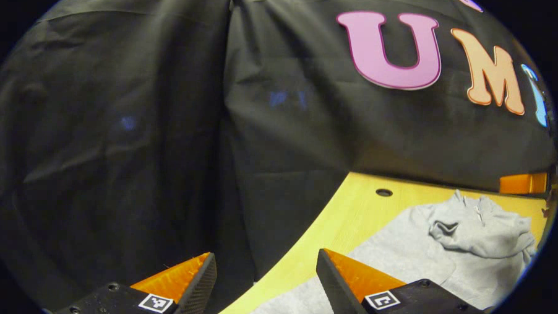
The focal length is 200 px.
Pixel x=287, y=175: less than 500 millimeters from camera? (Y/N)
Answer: N
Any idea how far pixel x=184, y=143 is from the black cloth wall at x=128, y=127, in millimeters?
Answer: Around 169 millimeters
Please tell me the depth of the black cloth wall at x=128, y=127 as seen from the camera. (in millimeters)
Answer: Around 315 millimeters
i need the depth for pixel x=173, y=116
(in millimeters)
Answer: Around 420 millimeters
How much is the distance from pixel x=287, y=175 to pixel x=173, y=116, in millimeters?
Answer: Around 448 millimeters
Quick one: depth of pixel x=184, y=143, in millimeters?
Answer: Around 470 millimeters
